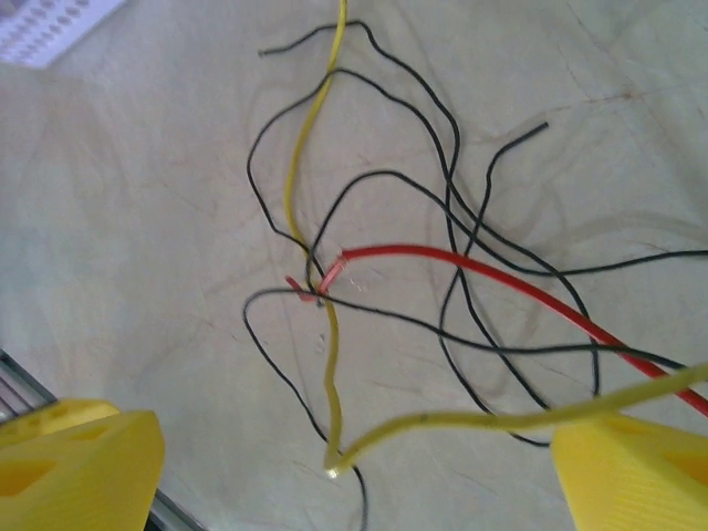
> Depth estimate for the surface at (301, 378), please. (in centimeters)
22.6 cm.
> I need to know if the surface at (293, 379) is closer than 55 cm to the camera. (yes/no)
Yes.
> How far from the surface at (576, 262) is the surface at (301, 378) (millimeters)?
143 mm.
